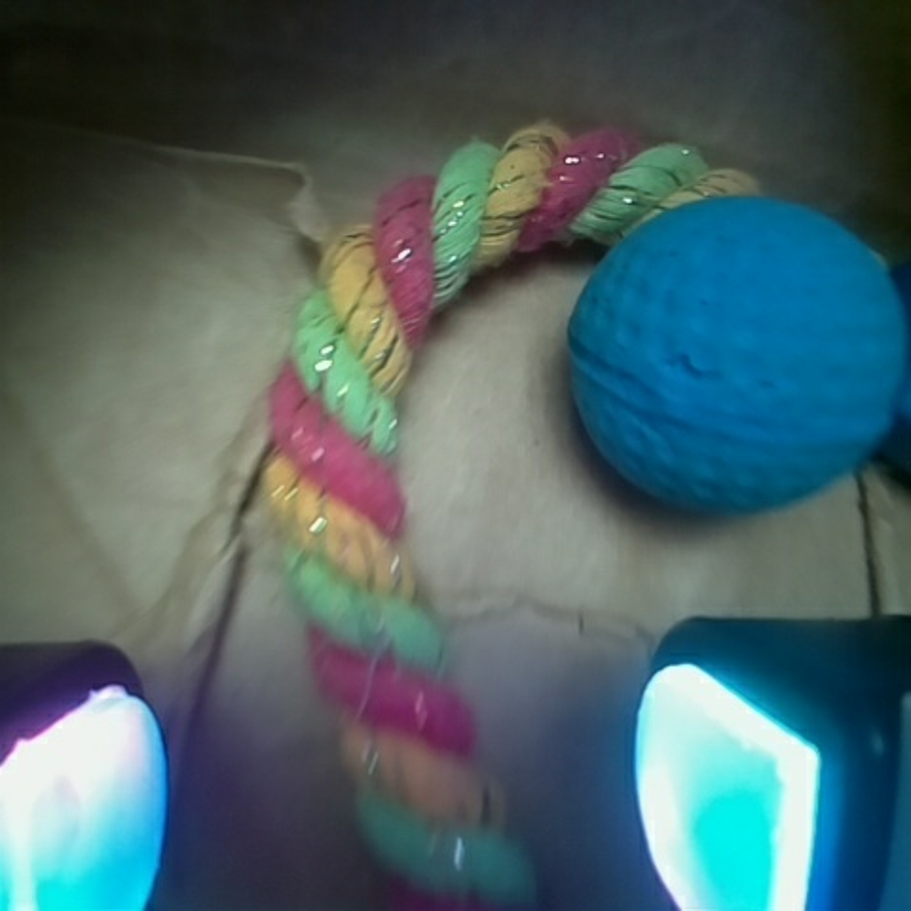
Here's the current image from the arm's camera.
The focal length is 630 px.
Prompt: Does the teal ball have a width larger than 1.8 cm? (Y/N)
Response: Y.

